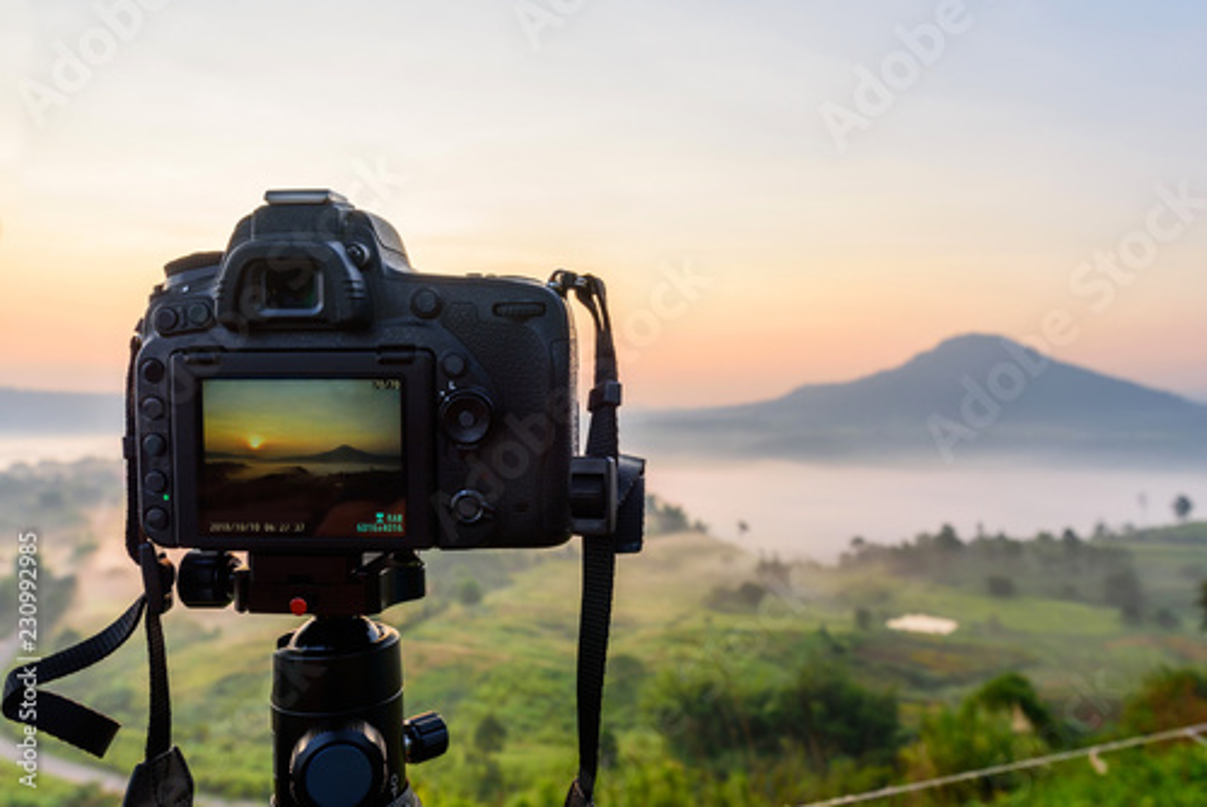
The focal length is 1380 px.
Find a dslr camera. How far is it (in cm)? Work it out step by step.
Position in the image: (351, 399)
Endpoints: (133, 375), (611, 472)
Size in pixels = sqrt((611 - 133)^2 + (472 - 375)^2) = 488 px
Physical size ≈ 15.8 cm
Depth = focal length * physical size / size in pixels = 1380 * 15.8 / 488 = 44.7 cm
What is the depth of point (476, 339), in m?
0.452
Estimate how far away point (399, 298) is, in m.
0.452
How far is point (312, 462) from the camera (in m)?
0.444
